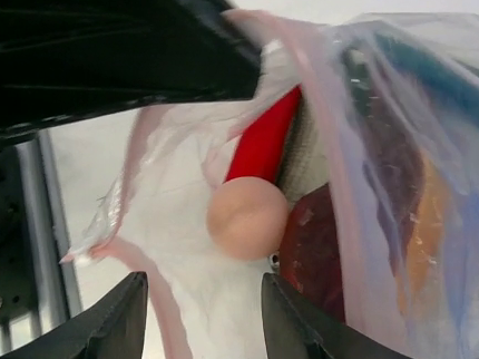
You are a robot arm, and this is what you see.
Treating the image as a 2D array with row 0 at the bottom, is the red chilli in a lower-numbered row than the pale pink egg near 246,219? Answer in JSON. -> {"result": "no"}
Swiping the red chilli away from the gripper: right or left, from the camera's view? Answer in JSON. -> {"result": "right"}
